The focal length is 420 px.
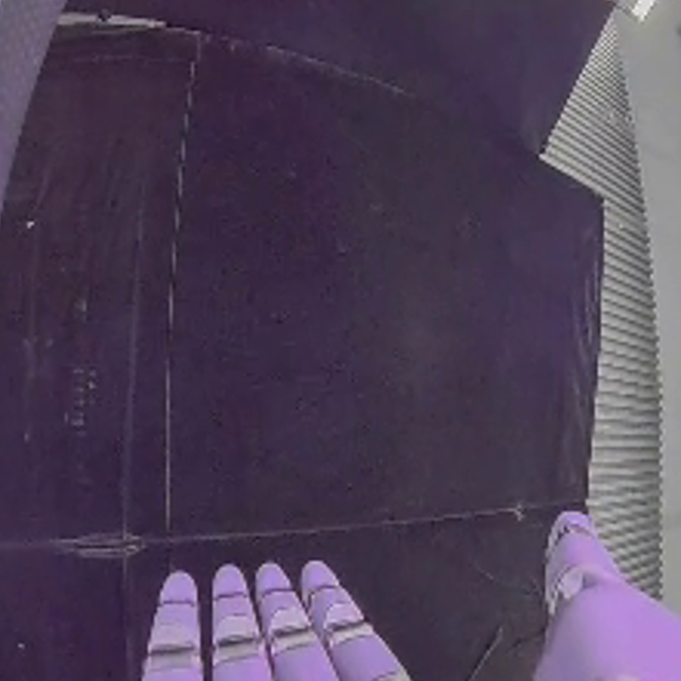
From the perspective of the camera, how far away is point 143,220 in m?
0.723

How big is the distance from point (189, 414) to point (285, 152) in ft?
1.453

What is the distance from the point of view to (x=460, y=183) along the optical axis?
3.256 ft

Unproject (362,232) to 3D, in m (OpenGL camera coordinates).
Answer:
(0.041, 0.180, -0.872)

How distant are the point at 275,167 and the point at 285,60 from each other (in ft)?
0.722

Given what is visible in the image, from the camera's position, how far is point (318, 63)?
2.947 feet

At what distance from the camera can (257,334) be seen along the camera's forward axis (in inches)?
30.16

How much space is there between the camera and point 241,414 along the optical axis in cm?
73.4

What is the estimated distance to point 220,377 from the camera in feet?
2.397

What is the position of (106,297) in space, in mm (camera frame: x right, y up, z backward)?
(-404, 74, -682)

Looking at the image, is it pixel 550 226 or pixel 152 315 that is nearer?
pixel 152 315

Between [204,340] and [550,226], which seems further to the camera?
[550,226]

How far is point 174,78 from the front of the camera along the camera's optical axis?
30.51 inches

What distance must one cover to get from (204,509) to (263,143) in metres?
0.563

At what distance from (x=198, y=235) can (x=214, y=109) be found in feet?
0.708

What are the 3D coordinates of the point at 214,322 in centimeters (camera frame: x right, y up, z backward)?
(-22.4, 3.1, -74.2)

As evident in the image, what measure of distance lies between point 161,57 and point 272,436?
0.647 m

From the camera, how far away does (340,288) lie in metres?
0.836

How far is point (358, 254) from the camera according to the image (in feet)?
2.831

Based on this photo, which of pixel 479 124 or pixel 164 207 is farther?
pixel 479 124

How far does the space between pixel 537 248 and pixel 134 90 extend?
1.001 m
